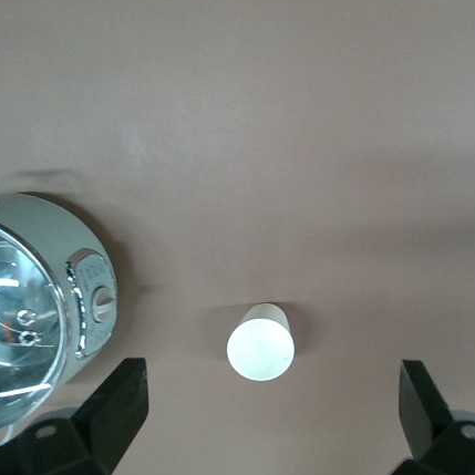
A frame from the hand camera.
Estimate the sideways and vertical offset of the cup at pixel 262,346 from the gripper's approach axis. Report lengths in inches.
Left by 1.3 in; down by 4.3 in

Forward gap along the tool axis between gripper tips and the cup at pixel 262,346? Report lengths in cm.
31.9 cm

